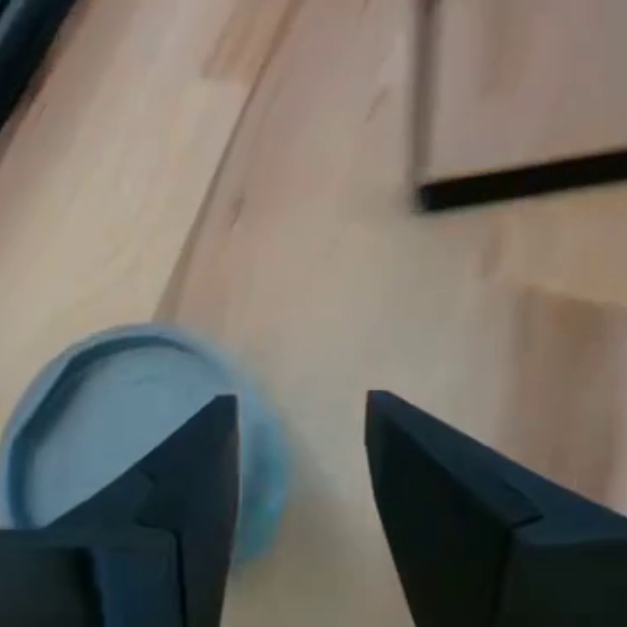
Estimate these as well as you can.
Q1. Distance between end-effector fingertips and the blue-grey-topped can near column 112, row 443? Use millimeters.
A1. 53

